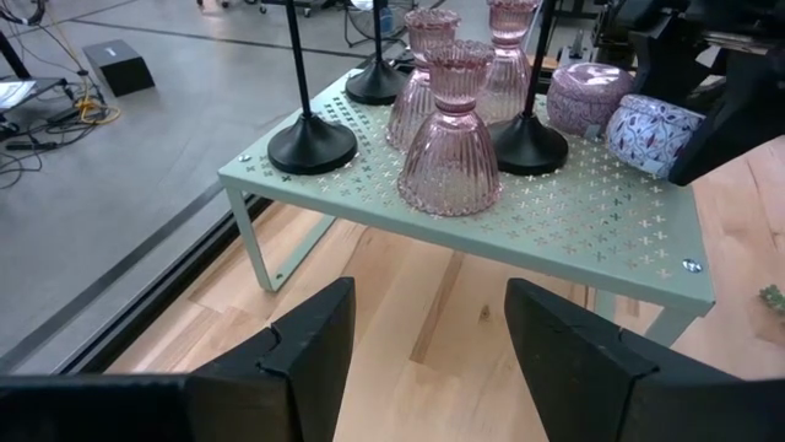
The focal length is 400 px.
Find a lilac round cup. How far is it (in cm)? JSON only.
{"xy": [588, 96], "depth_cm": 29.8}
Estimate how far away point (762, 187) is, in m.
0.477
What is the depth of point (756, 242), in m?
0.410
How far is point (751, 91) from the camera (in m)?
0.204
